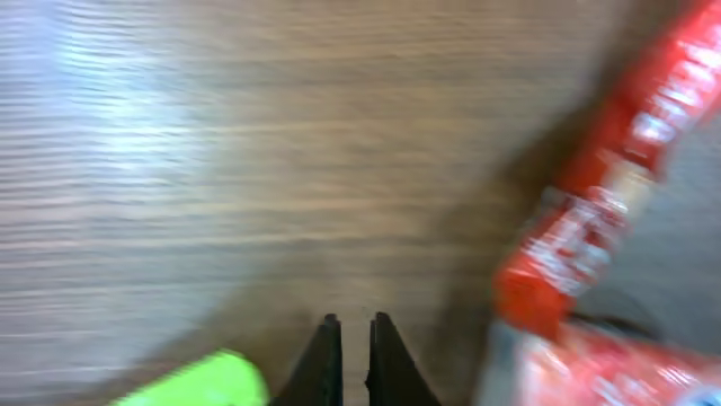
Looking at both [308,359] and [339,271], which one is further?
[339,271]

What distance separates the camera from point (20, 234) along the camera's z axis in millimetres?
127

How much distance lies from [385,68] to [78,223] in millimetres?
120

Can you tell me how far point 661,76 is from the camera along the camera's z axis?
11.1cm

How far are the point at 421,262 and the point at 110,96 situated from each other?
121 mm

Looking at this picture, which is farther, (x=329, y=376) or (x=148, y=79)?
(x=148, y=79)

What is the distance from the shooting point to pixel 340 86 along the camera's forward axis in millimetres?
123

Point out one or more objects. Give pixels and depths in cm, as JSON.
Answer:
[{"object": "red snack bar wrapper", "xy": [610, 179], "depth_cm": 11.2}]

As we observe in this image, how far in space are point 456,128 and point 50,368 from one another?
173 millimetres

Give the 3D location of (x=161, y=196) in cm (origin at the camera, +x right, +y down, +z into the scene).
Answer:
(-7.0, -0.2, 12.7)

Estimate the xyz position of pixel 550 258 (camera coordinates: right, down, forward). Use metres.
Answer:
(0.060, 0.017, 0.115)

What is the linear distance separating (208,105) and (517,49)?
4.16 inches

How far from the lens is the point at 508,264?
0.400 feet

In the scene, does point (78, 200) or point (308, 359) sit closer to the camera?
point (308, 359)

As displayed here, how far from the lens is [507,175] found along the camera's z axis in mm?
129

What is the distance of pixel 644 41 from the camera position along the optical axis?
123 millimetres

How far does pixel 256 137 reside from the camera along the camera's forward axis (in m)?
0.125

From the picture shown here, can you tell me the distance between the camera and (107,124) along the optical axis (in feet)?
0.401
